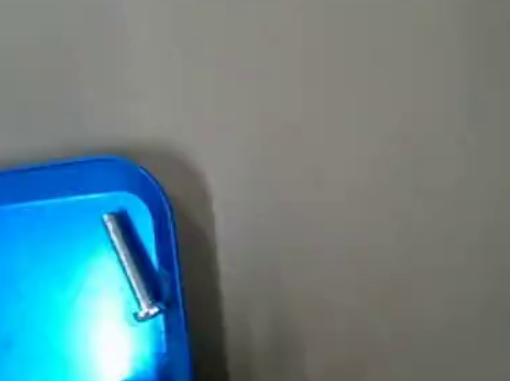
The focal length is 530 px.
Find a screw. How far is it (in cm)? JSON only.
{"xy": [115, 223], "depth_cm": 15.6}
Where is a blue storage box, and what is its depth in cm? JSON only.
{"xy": [33, 332], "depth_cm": 17.2}
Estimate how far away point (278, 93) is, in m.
0.15
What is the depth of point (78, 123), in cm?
16.3
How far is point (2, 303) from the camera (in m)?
0.17
